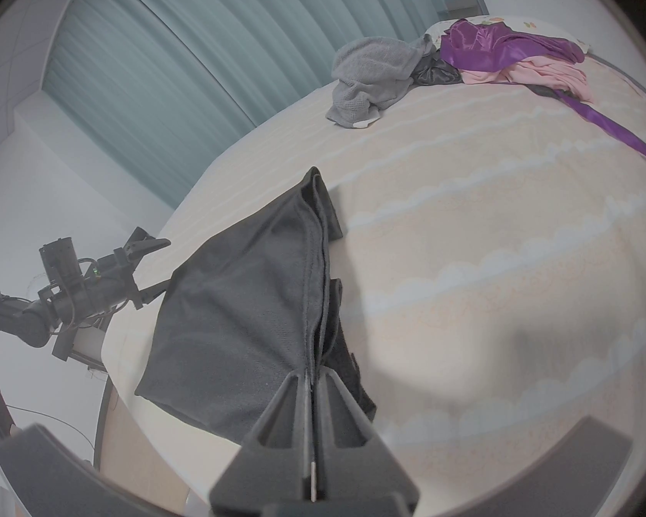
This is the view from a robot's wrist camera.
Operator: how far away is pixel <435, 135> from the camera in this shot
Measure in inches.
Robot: approx. 7.4 inches
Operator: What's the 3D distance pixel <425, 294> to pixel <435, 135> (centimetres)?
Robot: approx. 18.6 centimetres
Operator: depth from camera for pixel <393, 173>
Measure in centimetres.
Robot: approx. 18.4 centimetres
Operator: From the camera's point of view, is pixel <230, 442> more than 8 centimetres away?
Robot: yes
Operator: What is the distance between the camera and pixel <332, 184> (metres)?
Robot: approx. 0.224 metres
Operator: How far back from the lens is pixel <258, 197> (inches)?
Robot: approx. 12.6 inches
